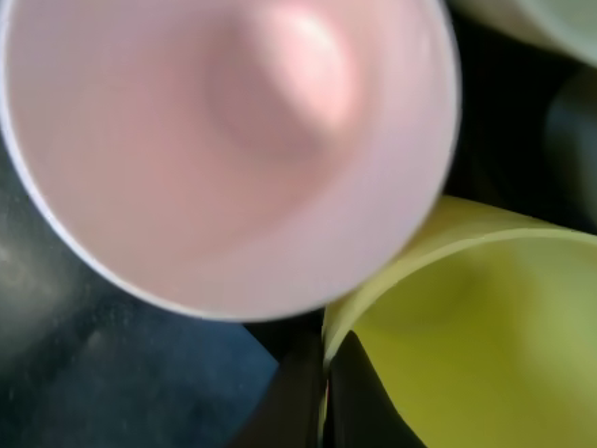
The camera depth at the yellow cup at x=514, y=345 is 13.2 centimeters.
The camera depth at pixel x=94, y=137 is 8.7 centimeters.
The camera depth at pixel x=421, y=368 is 14.0 centimeters.
The camera depth at pixel x=149, y=227 is 8.8 centimeters.
